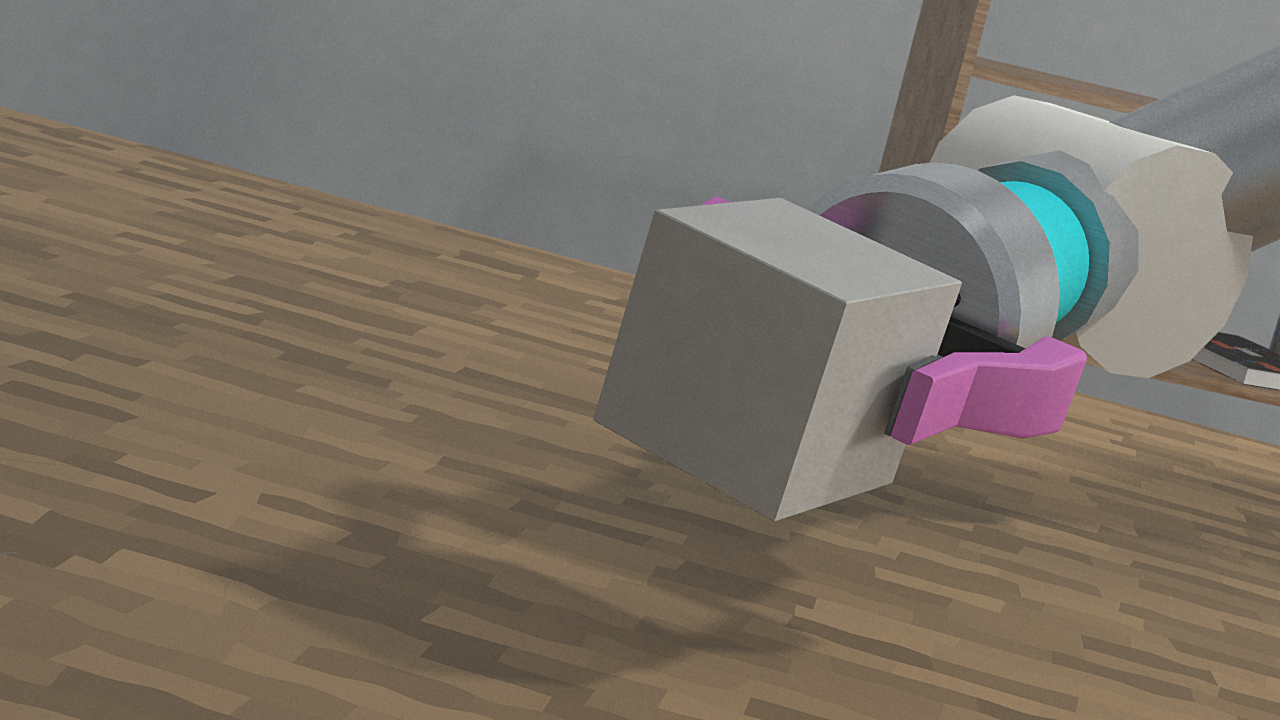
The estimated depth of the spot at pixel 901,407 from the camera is 0.5 m.
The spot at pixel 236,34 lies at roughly 4.0 m from the camera.
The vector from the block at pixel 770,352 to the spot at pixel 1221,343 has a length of 2.0 m.
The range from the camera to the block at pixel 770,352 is 0.5 m.
